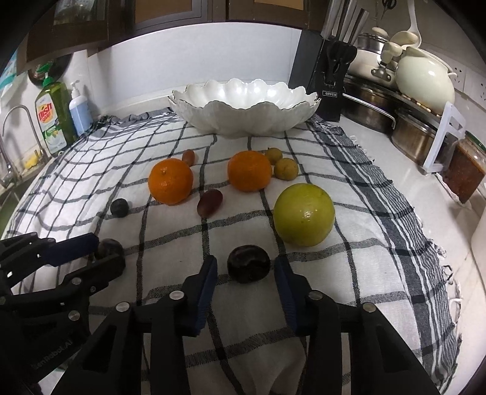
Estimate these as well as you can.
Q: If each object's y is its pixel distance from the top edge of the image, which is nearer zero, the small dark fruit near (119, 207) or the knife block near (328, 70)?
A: the knife block
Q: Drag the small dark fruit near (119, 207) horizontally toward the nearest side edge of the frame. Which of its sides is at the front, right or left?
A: left
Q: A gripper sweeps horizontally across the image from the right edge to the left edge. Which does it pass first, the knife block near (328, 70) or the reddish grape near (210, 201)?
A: the knife block
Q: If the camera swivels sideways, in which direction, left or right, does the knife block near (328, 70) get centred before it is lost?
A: right
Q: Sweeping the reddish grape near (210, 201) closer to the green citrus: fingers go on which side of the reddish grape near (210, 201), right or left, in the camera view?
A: left
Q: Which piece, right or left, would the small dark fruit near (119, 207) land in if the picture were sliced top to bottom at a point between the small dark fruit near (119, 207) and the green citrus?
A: left
